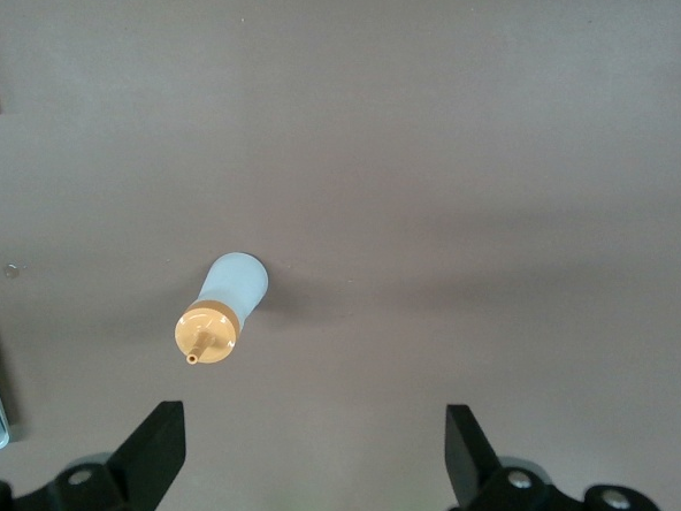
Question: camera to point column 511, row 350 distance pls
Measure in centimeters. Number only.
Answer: 57.7

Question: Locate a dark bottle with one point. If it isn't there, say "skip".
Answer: skip

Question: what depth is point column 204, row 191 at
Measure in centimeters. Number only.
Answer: 51.2

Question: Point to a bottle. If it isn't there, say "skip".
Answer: column 224, row 309

